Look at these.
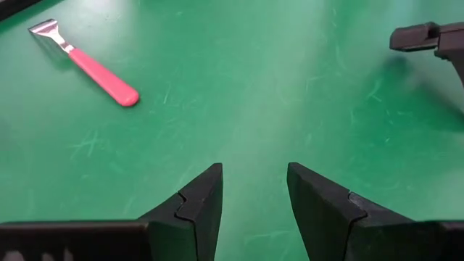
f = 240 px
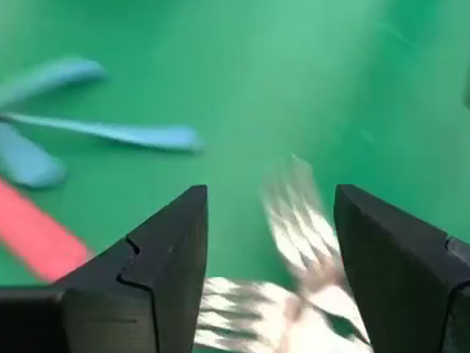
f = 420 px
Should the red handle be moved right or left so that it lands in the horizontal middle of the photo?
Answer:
Right
